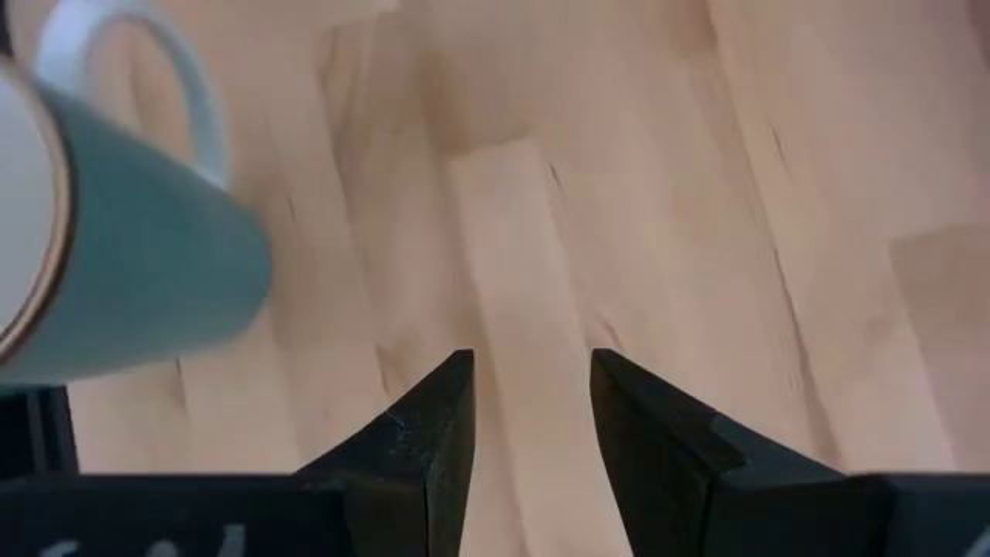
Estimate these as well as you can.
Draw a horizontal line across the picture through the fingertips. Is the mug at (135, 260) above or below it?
Above
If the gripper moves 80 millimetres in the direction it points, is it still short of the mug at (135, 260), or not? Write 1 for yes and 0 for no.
0
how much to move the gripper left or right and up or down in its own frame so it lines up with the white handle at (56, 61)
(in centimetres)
Left by 13.1 centimetres, up by 6.5 centimetres
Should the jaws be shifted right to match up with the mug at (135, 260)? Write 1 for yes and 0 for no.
0
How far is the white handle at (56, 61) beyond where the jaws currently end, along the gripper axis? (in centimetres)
5.4 centimetres
